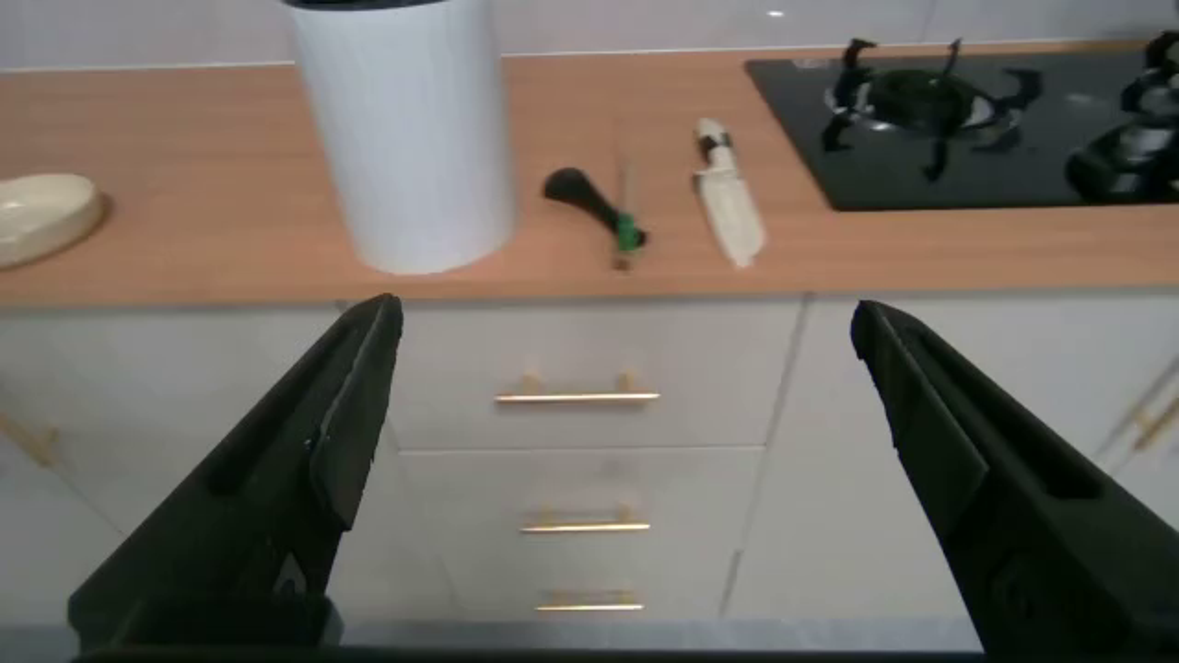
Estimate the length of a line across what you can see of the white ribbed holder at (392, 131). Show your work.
Physical size ≈ 12.8 cm
Endpoints: (323, 141), (506, 117)
Size in pixels = sqrt((506 - 323)^2 + (141 - 117)^2) = 185 px
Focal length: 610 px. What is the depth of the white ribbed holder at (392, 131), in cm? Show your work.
Distance = focal length * physical size / size in pixels = 610 * 12.8 / 185 = 42.2 cm
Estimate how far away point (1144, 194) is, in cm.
52.9
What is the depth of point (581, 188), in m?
0.517
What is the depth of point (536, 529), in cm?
70.5
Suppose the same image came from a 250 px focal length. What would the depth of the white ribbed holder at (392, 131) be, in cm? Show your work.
Distance = focal length * physical size / size in pixels = 250 * 12.8 / 185 = 17.3 cm
